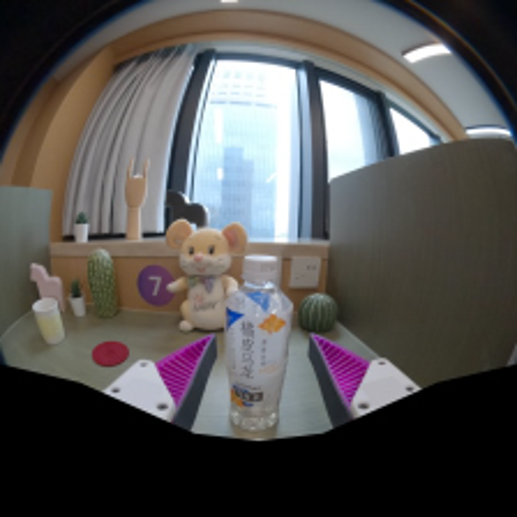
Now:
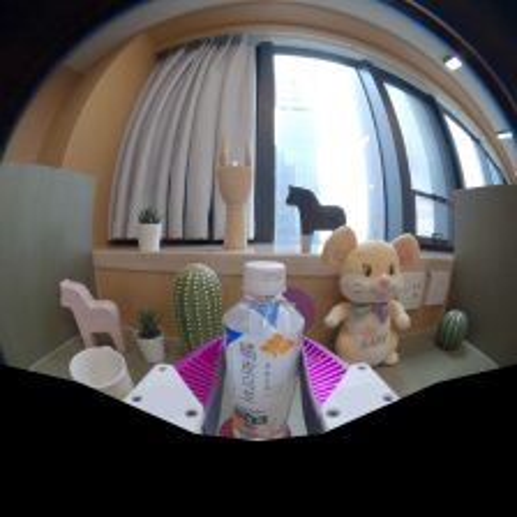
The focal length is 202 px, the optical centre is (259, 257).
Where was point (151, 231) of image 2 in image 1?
[81, 229]
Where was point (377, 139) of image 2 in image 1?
[300, 134]
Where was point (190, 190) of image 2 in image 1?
[116, 194]
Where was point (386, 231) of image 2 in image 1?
[299, 220]
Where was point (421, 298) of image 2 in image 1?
[280, 280]
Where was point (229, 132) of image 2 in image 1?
[149, 144]
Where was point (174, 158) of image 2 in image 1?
[107, 168]
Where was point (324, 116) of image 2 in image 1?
[246, 118]
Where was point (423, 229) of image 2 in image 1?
hidden
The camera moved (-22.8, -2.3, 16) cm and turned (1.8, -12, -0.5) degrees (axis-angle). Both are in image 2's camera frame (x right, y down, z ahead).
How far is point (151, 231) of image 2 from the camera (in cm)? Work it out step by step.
Match in image 1: (81, 229)
Lens distortion: too large to triangulate
Depth by eye ≈ 40.0 cm
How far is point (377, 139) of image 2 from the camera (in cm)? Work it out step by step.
Match in image 1: (300, 134)
Lens distortion: too large to triangulate
Depth by eye ≈ 94.3 cm
